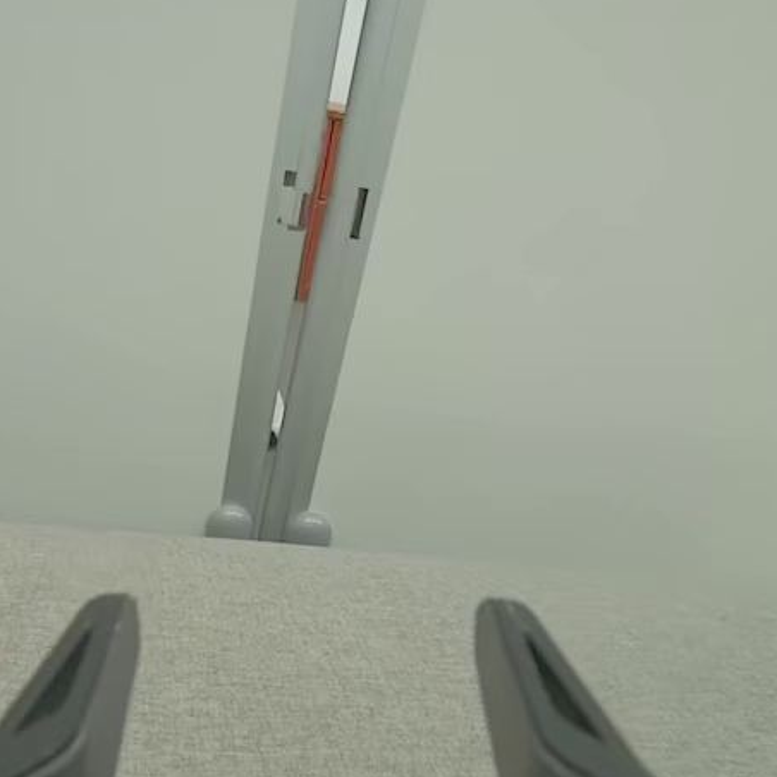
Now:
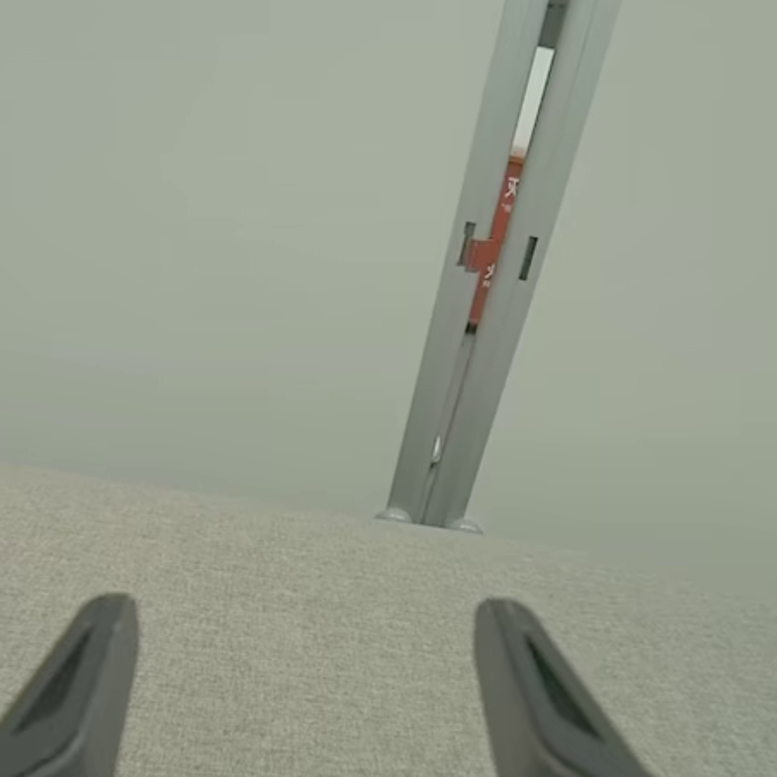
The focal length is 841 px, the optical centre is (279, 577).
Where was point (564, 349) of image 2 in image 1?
[405, 318]
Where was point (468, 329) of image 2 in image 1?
[298, 295]
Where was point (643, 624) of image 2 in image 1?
hidden
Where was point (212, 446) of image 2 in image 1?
[9, 443]
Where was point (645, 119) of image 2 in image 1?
[479, 51]
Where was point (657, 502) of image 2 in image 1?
[512, 482]
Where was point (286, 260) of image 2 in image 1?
[77, 219]
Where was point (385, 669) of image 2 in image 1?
out of view
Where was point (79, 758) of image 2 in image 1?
on the gripper
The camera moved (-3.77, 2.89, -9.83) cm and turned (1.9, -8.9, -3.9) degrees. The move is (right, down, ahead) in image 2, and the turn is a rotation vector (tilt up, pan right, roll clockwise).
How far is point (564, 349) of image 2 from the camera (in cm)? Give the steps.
Match in image 1: (405, 318)
Lens distortion: small
Without the rotation = (405, 318) rotated by (-1.9, 8.9, 3.9) degrees = (558, 353)
Parallax in x = 558 - 564 = -6 px, too small to triangulate
Estimated depth ~ 73.9 cm
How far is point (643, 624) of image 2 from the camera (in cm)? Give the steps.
Match in image 1: hidden, so can't triangulate
Estimated depth ~ 40.6 cm
